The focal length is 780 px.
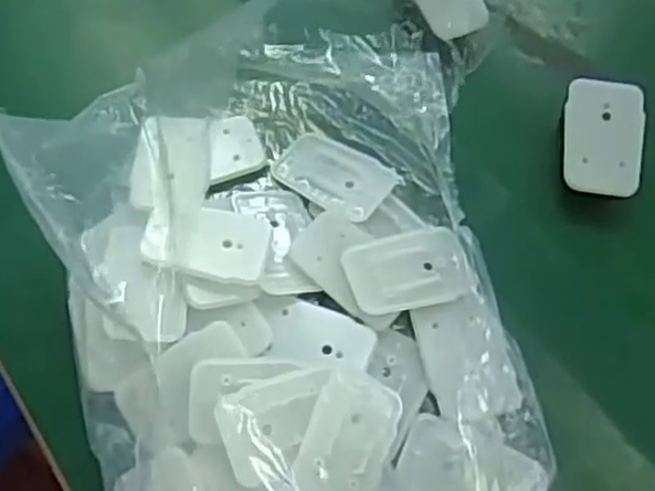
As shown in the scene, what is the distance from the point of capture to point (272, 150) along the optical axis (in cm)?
46.7

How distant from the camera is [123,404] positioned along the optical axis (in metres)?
0.38

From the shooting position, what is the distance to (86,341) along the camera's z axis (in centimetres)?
39.4

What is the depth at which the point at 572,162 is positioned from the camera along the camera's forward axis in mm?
464

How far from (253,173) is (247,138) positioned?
24 millimetres

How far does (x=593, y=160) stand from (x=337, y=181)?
14.7cm

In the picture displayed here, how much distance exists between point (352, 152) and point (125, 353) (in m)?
0.18

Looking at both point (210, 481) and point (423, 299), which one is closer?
point (210, 481)

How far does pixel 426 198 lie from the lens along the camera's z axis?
0.47 m

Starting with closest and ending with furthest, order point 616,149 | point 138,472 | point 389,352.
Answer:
point 138,472 < point 389,352 < point 616,149

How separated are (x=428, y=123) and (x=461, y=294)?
0.342 feet

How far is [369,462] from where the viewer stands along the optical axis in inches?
15.06

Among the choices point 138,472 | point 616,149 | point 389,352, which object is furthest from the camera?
point 616,149

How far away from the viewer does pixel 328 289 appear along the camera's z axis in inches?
16.64

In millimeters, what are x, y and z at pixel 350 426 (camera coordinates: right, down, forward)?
(10, 88, 386)

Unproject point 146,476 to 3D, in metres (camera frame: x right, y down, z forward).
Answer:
(-0.087, 0.110, 0.368)

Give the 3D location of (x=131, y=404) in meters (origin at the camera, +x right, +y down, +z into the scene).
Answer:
(-0.099, 0.080, 0.384)

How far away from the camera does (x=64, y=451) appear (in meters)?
0.38

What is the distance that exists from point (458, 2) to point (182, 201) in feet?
0.76

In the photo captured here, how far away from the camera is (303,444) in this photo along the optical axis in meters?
0.37

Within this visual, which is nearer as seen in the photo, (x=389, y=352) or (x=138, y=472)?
(x=138, y=472)

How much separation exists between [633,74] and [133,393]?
0.64 m
